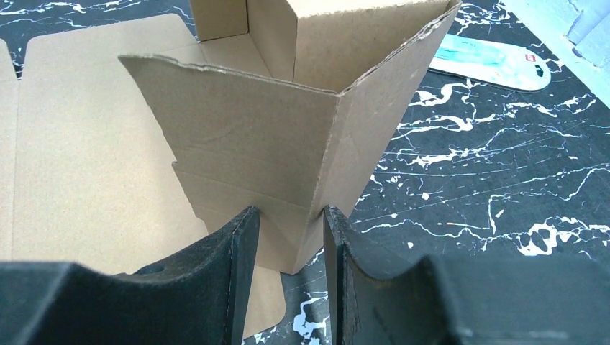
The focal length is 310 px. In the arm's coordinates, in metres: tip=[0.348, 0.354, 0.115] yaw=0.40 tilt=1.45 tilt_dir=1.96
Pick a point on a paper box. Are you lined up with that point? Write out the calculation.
Paper box: pixel (278, 140)
Where the gripper would land if lowered vertically: (289, 212)
Error right in the image ≈ -0.005 m
Error up in the image ≈ 0.001 m
Image right, in the arm's axes = (cos(yaw), sin(yaw)) = (cos(0.40), sin(0.40)) = (0.921, 0.389)
Image up, in the arm's axes = (-sin(yaw), cos(yaw)) = (-0.389, 0.921)
Move = error right · image right + error up · image up = -0.005 · (0.921, 0.389) + 0.001 · (-0.389, 0.921) = (-0.005, -0.001) m
New position = tip + move = (0.348, 0.354) + (-0.005, -0.001) = (0.343, 0.353) m
Length of the move = √((-0.005)² + (-0.001)²) = 0.005 m
Lined up (within 0.02 m)? 0.005 < 0.02, so yes
